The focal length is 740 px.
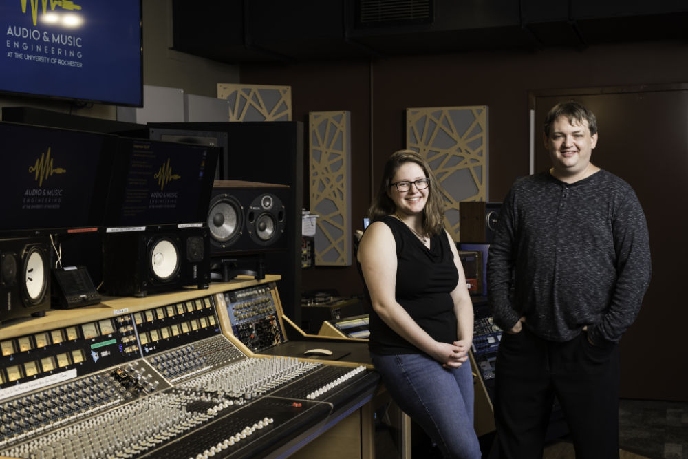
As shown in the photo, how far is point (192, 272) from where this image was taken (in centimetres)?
266

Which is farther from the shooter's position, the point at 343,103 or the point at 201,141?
the point at 343,103

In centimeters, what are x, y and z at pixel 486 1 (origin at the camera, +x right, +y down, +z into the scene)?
(96, -154, 500)

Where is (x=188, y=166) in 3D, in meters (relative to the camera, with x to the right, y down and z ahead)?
(-0.55, -0.22, 2.63)

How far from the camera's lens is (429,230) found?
252 cm

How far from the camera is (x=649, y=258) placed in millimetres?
2441

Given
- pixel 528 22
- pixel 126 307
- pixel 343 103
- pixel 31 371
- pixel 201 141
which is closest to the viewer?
pixel 31 371

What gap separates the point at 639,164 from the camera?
546cm

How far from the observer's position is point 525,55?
568 cm

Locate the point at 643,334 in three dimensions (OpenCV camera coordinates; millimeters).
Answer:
(2213, 772, 5480)

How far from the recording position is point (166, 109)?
538 cm

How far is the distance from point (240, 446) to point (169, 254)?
101 cm

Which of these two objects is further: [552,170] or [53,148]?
[552,170]

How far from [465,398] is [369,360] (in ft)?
1.28

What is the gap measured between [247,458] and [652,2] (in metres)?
4.11

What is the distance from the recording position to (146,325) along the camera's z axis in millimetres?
2379

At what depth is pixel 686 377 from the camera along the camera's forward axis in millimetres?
5410

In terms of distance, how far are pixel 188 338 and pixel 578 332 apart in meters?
1.31

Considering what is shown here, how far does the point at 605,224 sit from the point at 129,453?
162cm

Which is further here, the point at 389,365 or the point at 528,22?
the point at 528,22

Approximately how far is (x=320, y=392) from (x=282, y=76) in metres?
4.47

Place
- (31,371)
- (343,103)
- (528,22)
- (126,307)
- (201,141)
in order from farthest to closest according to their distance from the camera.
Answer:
(343,103), (528,22), (201,141), (126,307), (31,371)

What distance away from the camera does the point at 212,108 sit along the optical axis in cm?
585
